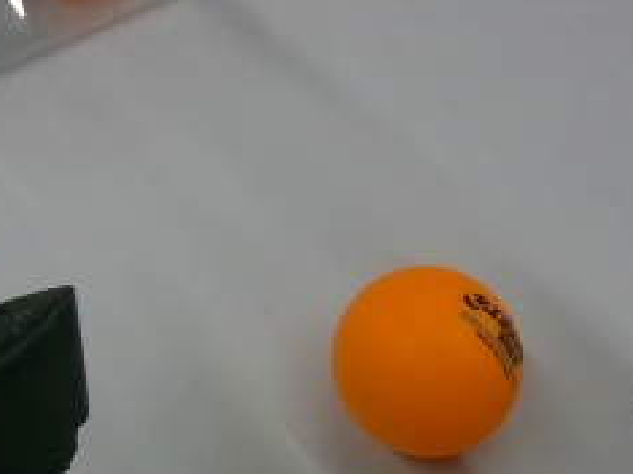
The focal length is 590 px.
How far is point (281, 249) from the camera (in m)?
0.164
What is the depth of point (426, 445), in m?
0.114
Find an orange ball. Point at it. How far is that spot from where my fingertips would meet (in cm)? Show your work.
Where the fingertips would meet: at (363, 305), depth ≈ 11.2 cm
Orange ball: at (426, 340), depth ≈ 10.8 cm
Ahead = object depth - fingertip depth = 10.8 - 11.2 = -0.4 cm
Right of the fingertips ≈ 1.1 cm
Down from the fingertips ≈ 0.6 cm
Total distance = sqrt(ahead^2 + right^2 + down^2) = sqrt((-0.4)^2 + 1.1^2 + 0.6^2) = 1.3 cm
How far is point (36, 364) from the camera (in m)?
0.072
